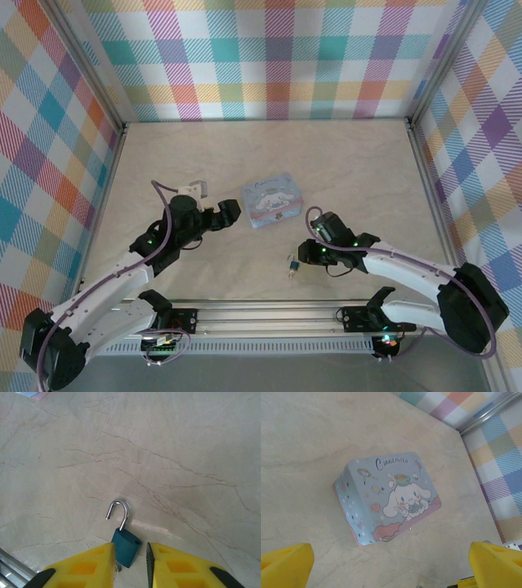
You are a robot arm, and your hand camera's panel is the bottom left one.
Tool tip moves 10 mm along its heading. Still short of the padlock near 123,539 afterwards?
yes
